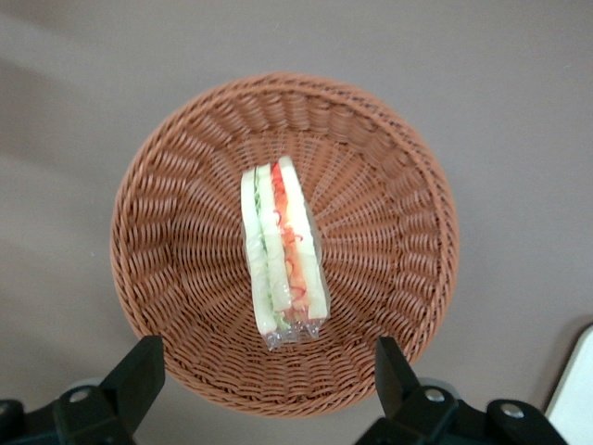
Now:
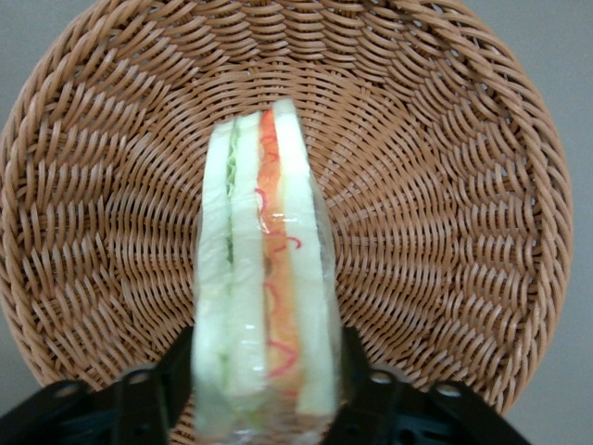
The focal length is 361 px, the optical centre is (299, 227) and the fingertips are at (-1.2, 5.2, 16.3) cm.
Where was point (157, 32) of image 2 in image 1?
[210, 121]
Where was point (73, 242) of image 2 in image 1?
[154, 248]
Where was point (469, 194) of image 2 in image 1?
[403, 209]
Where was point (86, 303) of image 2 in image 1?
[161, 288]
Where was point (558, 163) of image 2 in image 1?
[445, 190]
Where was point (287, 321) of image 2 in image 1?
[299, 276]
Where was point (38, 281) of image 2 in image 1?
[136, 272]
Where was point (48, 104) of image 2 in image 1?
[148, 165]
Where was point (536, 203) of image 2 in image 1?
[436, 213]
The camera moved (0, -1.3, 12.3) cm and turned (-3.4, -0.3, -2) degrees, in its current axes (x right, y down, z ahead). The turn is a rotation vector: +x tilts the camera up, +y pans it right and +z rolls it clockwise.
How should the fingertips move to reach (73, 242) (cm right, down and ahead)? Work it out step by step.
Same point in image 1: (154, 248)
Lens distortion: small
Without the rotation = (154, 248) rotated by (3.4, 0.3, 2) degrees = (156, 222)
Shift in x = 156 - 73 = 83 px
Pixels from centre = 156 - 299 = -143 px
Depth = (focal length * move right - pixels from centre * move ahead) / shift = (361 * 0 - (-143) * 12.3) / 83 = (0 - (-1758.9)) / 83 = 1758.9 / 83 = 21.2 cm
Right of the camera = (x - centre x) * depth / focal length = (73 - 299) * 21.2 / 361 = -13.3 cm
Down from the camera = (y - centre y) * depth / focal length = (242 - 227) * 21.2 / 361 = 0.9 cm
Offset = (right, down, depth) - fingertips = (-13.3, 0.9, 21.2) - (-1.2, 5.2, 16.3) = (-12.1, -4.3, 4.9) cm
Would the fingertips close on that exact spot? no
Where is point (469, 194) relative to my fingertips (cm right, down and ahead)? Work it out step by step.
Same point in image 1: (403, 209)
Lens distortion: small
Without the rotation = (403, 209) rotated by (3.4, 0.3, 2) degrees = (406, 191)
Shift in x = 406 - 469 = -63 px
Pixels from centre = 406 - 299 = 107 px
Depth = (focal length * move right - pixels from centre * move ahead) / shift = (361 * 0 - 107 * 12.3) / (-63) = (0 - 1316.1) / (-63) = -1316.1 / (-63) = 20.9 cm
Right of the camera = (x - centre x) * depth / focal length = (469 - 299) * 20.9 / 361 = 9.8 cm
Down from the camera = (y - centre y) * depth / focal length = (194 - 227) * 20.9 / 361 = -1.9 cm
Offset = (right, down, depth) - fingertips = (9.8, -1.9, 20.9) - (-1.2, 5.2, 16.3) = (11.0, -7.1, 4.6) cm
Would the fingertips close on that exact spot? no
